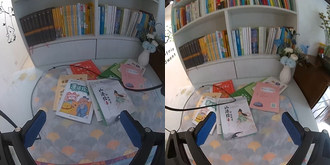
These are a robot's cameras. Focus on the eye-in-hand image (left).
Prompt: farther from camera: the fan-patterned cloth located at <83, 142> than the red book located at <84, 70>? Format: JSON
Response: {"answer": false}

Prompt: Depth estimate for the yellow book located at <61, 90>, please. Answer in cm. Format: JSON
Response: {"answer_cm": 50.8}

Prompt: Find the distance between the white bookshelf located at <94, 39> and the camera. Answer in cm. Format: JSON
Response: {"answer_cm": 55.2}

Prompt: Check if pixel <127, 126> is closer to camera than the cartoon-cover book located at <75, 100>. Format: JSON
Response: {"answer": true}

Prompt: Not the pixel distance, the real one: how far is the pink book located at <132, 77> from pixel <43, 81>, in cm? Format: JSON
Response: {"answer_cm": 59.2}

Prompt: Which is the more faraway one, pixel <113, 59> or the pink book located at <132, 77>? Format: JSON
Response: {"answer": "pixel <113, 59>"}

